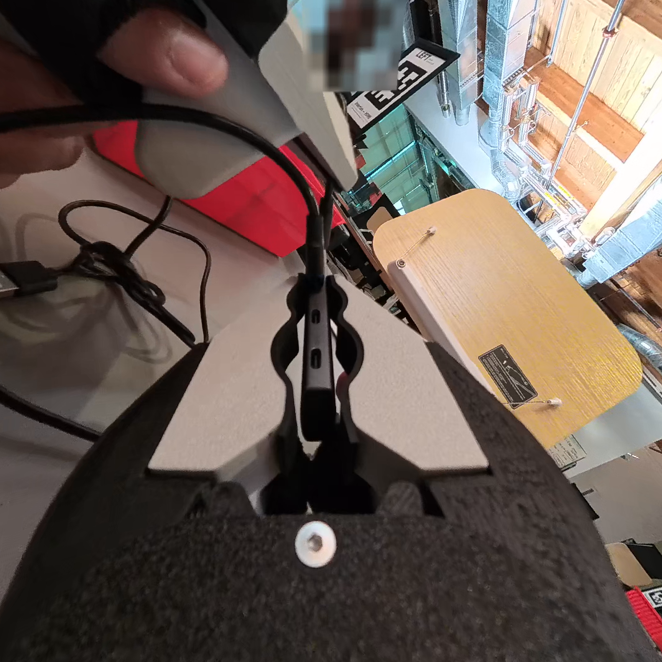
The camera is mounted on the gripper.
**Does the spot at pixel (319, 246) appear deeper in the image than the spot at pixel (182, 483)?**
Yep.

**How far back from the lens is the spot at pixel (543, 32), in cm?**
~359.5 cm.

**How far into the scene is the spot at pixel (530, 11), counting from the camera, in cm?**
~302.8 cm.

**Depth-wise, the spot at pixel (102, 355) or the spot at pixel (226, 483): which comes first?**
The spot at pixel (226, 483).

